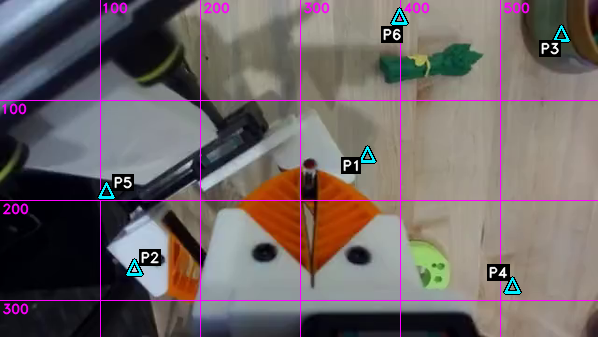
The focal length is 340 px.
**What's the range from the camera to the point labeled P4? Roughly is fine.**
It's about 466 millimetres away.

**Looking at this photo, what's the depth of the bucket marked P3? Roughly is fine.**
I'd estimate 317 millimetres.

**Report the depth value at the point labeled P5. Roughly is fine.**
1299 millimetres, roughly.

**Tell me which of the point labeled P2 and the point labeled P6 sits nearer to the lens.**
the point labeled P2

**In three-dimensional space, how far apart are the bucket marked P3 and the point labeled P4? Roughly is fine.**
~327 millimetres

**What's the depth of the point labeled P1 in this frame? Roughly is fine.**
The depth is 411 millimetres.

